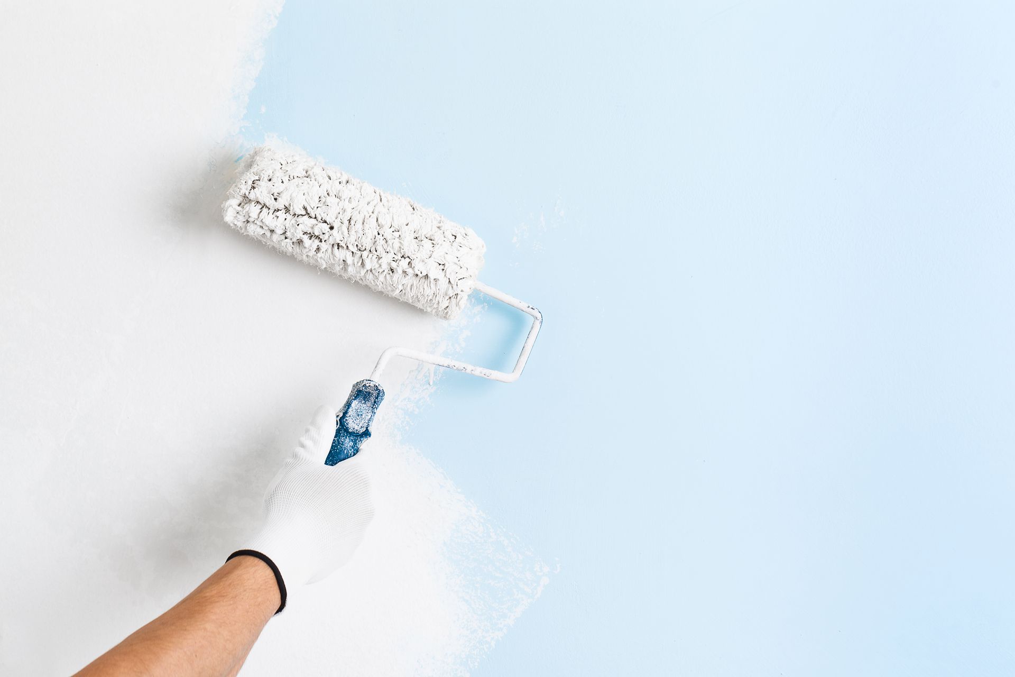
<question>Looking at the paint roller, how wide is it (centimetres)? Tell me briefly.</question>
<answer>Just about 24.1 centimeters.</answer>
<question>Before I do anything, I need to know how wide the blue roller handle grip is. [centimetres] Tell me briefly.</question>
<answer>About 3.2 centimeters.</answer>
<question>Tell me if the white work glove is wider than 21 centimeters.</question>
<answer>nope</answer>
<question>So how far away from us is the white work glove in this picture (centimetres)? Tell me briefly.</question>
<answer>70.0 centimeters, roughly.</answer>
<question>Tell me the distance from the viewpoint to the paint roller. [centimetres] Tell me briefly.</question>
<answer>The camera is 69.2 centimeters from the paint roller.</answer>
